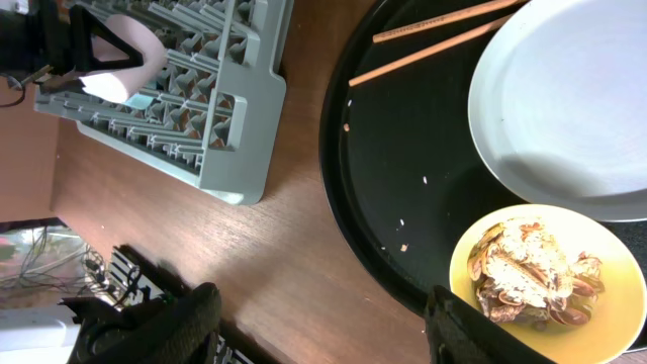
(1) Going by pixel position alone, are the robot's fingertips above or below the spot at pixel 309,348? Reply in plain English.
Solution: In the image, the robot's fingertips are above the spot at pixel 309,348.
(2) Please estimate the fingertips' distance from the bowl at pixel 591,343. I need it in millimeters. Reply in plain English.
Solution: The bowl at pixel 591,343 is located 254 millimeters from the end effector's fingertips.
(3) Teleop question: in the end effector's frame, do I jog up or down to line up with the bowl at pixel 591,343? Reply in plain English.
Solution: In the gripper's frame, the vertical direction toward the bowl at pixel 591,343 is down.
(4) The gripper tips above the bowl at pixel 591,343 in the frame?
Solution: Yes.
